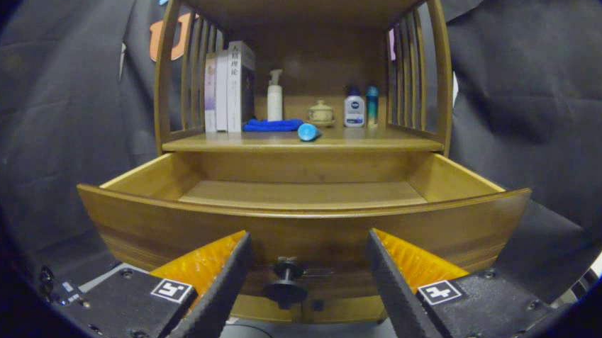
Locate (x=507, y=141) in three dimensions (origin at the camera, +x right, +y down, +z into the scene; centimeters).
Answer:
(73.9, -8.6, 55.9)

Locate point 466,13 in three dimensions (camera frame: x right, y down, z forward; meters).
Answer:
(0.697, -0.730, 0.529)

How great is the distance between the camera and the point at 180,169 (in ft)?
1.36

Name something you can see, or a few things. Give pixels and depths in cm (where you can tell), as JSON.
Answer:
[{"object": "wooden countertop", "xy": [393, 139]}, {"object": "small dark round knob", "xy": [287, 280]}, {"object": "slim teal bottle", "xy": [373, 103], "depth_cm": 64.4}, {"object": "folded blue cloth", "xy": [271, 125], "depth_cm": 56.0}, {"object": "white pump bottle", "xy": [276, 96], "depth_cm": 62.6}, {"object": "small lidded ceramic pot", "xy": [321, 113], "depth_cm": 60.8}]

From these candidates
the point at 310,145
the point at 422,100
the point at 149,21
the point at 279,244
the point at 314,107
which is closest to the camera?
the point at 279,244

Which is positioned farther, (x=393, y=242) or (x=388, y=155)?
(x=388, y=155)

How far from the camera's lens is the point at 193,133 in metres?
0.50

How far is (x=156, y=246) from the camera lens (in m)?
0.18

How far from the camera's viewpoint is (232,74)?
503 millimetres

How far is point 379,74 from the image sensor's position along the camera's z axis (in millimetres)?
631

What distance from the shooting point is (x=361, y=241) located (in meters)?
0.16

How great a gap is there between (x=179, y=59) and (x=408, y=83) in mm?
998

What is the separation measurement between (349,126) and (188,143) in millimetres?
450

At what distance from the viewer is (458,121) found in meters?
0.84

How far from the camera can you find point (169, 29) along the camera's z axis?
0.985 feet

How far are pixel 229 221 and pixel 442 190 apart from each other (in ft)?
1.07

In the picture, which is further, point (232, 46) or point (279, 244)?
point (232, 46)

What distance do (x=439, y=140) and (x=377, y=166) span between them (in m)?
0.15
